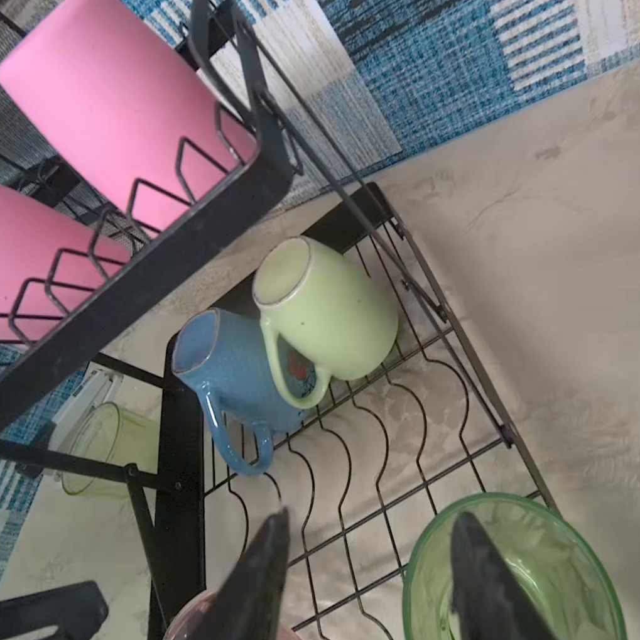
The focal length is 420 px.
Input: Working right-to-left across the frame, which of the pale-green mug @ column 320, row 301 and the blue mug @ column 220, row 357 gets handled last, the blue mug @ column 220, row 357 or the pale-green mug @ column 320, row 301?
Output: the blue mug
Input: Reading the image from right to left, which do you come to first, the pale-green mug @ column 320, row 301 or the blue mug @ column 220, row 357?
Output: the pale-green mug
